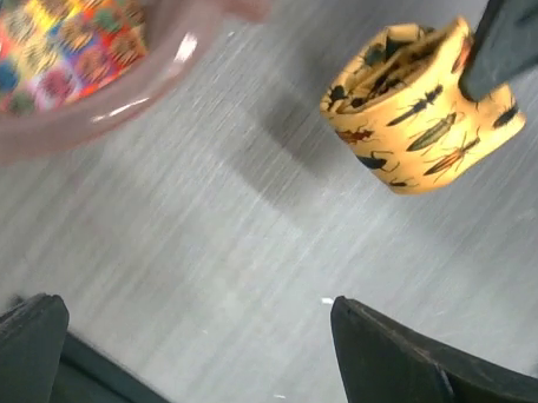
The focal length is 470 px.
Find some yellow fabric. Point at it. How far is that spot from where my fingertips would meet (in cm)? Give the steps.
Where the fingertips would meet: pixel (197, 303), depth ≈ 14.9 cm
Yellow fabric: pixel (397, 107), depth ≈ 22.7 cm
Forward = object depth − fingertip depth = 22.7 − 14.9 = 7.8 cm
Right of the fingertips ≈ 9.7 cm
Down from the fingertips ≈ -8.7 cm
Straight-line distance = √(forward² + right² + down²) = √(7.8² + 9.7² + (-8.7)²) = 15.2 cm
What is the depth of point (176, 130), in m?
0.324
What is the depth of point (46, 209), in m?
0.307
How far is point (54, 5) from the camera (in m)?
0.265
